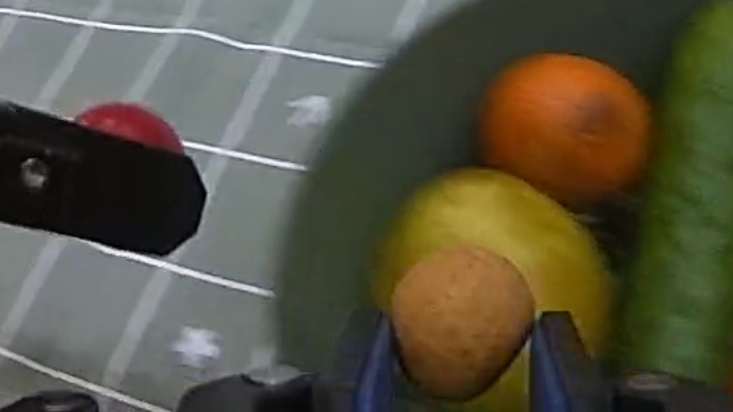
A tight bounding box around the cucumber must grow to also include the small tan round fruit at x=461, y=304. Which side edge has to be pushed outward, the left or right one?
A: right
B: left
B
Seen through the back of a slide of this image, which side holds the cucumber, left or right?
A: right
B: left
B
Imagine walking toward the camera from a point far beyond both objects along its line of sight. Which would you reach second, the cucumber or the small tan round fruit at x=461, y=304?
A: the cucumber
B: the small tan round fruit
B
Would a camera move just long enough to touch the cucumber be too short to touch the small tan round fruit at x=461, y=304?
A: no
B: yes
A
